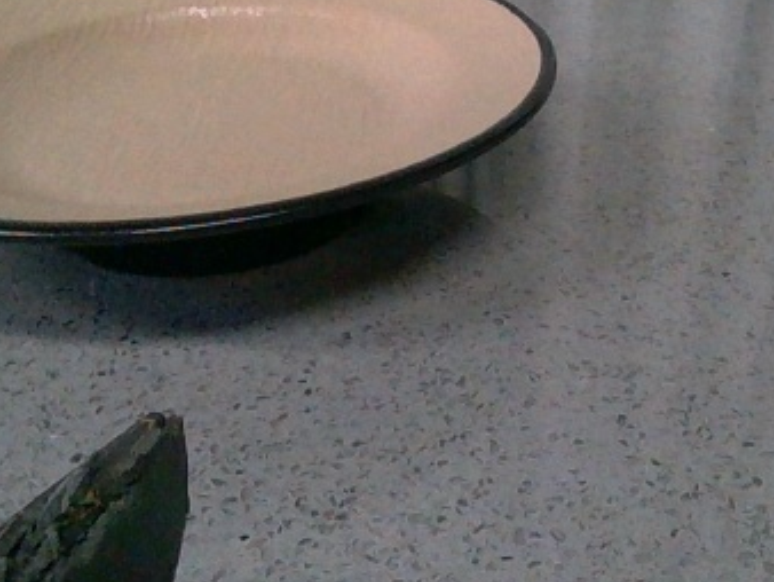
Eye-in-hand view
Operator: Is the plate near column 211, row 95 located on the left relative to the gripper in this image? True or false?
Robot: True.
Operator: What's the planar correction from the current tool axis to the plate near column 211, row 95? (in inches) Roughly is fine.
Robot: Left 4 in and down 2 in.
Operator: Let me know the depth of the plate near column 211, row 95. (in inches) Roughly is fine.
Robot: 13 in.
